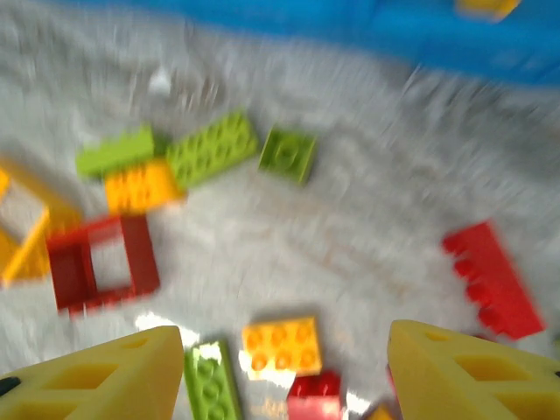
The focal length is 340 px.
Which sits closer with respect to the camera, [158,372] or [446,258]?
[158,372]

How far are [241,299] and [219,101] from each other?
0.493 ft

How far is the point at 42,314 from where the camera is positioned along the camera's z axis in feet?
0.912

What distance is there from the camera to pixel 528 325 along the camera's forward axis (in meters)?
0.179

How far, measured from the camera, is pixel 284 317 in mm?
237

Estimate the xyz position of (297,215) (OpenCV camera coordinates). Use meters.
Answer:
(0.011, 0.004, 0.241)

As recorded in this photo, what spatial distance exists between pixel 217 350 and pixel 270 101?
0.181 meters

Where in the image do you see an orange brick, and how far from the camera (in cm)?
[280, 346], 21.6 cm

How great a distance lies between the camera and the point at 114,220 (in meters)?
0.236

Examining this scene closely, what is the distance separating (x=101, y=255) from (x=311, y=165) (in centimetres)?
18.0

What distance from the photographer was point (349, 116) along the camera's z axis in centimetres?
24.0

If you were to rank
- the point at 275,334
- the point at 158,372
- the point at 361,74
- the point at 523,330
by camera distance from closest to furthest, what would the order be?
the point at 158,372 → the point at 523,330 → the point at 275,334 → the point at 361,74

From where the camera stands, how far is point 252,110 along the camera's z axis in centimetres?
25.5

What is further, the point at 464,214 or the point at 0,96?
the point at 0,96

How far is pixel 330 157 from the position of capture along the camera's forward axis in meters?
0.240

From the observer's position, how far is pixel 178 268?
0.256m

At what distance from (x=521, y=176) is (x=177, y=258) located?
0.241m

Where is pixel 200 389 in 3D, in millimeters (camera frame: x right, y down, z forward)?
(-55, 122, 231)
